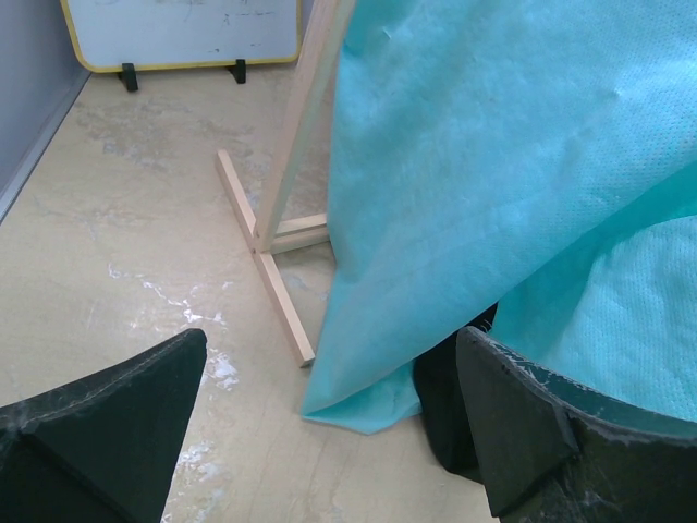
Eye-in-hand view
Q1. I'm trying to tell which is farther from the camera, the surface at (162,21) or the surface at (44,403).
A1. Checking the surface at (162,21) against the surface at (44,403), the farther from the camera turns out to be the surface at (162,21).

Q2. Can you tell how far the surface at (395,174) is from the camera? No need to be exact.
A2. From where the picture was taken, the surface at (395,174) is about 34 centimetres away.

Q3. What's the distance between the surface at (395,174) and the surface at (493,39)? No need to be exact.
A3. The estimated distance from the surface at (493,39) to the surface at (395,174) is 13 centimetres.

Q4. Is the surface at (474,507) less than 70 centimetres out from the lens? Reply YES or NO.
A4. YES

